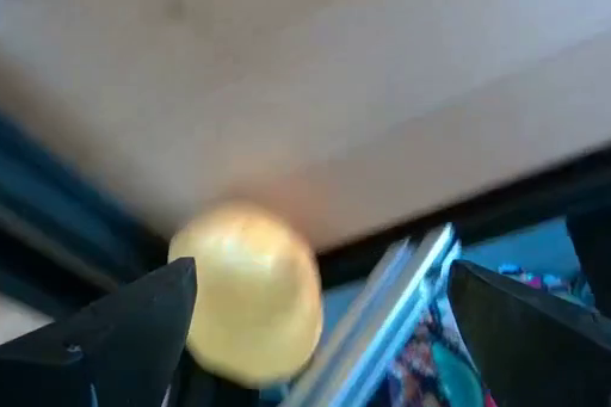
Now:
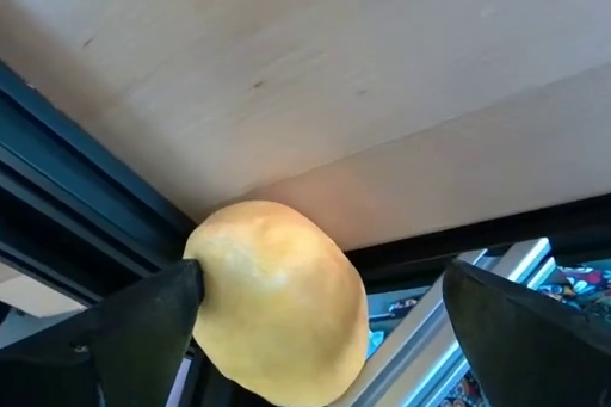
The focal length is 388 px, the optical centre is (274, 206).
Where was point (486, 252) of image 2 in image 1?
[409, 240]
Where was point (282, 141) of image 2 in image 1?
[241, 160]
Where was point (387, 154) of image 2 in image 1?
[323, 165]
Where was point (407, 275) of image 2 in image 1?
[352, 268]
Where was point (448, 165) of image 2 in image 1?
[369, 171]
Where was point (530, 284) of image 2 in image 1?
[445, 263]
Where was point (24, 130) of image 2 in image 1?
[24, 163]
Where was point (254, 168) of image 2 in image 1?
[220, 185]
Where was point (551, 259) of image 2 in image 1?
[458, 242]
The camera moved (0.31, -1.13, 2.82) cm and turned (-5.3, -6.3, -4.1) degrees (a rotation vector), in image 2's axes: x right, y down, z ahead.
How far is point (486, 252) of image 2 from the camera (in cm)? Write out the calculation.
In image 1: (409, 240)
Lens distortion: small
With the camera's turn undone = (409, 240) rotated by (5.3, 6.3, 4.1) degrees = (456, 216)
Parallax in y = 216 - 252 = -36 px
Pixels from centre = 216 - 206 = 10 px
Depth = (focal length * move down - pixels from centre * move ahead) / parallax = (388 * (-1.13) - 10 * 2.82) / (-36) = (-438.44 - 28.2) / (-36) = -466.64 / (-36) = 13.0 cm
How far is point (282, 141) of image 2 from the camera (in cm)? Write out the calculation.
In image 1: (241, 160)
Lens distortion: small
With the camera's turn undone = (241, 160) rotated by (5.3, 6.3, 4.1) degrees = (288, 123)
Parallax in y = 123 - 141 = -18 px
Pixels from centre = 123 - 206 = -83 px
Depth = (focal length * move down - pixels from centre * move ahead) / parallax = (388 * (-1.13) - (-83) * 2.82) / (-18) = (-438.44 - (-234.06)) / (-18) = -204.38 / (-18) = 11.4 cm
